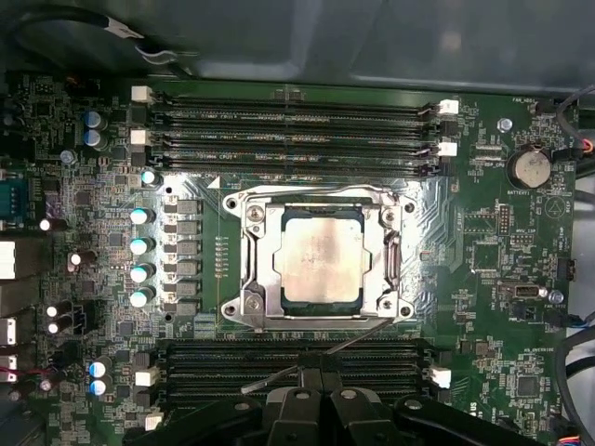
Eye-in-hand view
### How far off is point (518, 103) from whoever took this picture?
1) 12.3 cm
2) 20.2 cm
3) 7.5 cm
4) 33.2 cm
2

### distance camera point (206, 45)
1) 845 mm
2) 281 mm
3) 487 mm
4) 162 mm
4

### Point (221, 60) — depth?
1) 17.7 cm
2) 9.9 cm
1

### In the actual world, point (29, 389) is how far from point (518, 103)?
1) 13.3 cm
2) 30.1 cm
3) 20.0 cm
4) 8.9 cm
2

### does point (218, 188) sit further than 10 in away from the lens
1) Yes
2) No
2

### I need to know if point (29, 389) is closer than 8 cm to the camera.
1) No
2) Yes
1

